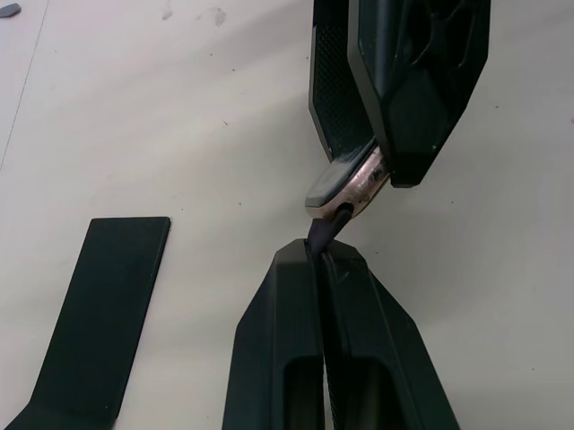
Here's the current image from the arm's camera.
distance camera the narrow dark purple strap near (322, 230)
[inches] Roughly is fine. Just the number.
3
In this picture, how far from the camera is the surface at (322, 92) in inches? Roughly is fine. Just the number.
5
Can you tell how far the surface at (383, 23) is from the camera in inches? Roughly is fine. Just the number.
3
The surface at (346, 333) closer than 1.1 inches to the lens?
no
Can you measure the surface at (322, 92) to the narrow dark purple strap near (322, 230) in inches? Roughly is fine. Just the number.
2
